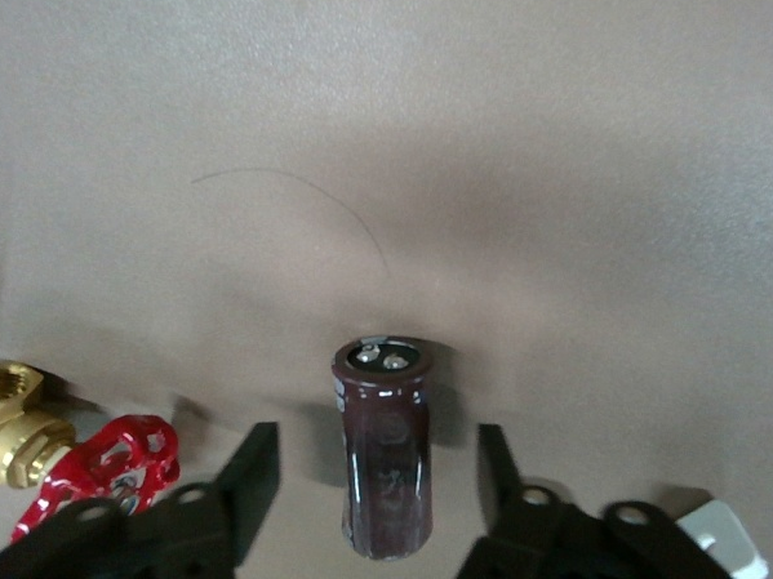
The gap from the gripper tips to the brass valve is around 0.114 m.
The estimated depth of the dark brown capacitor from the camera is 0.139 m.
The arm's lateral step to align the jaws with the dark brown capacitor is 0.004 m to the right.
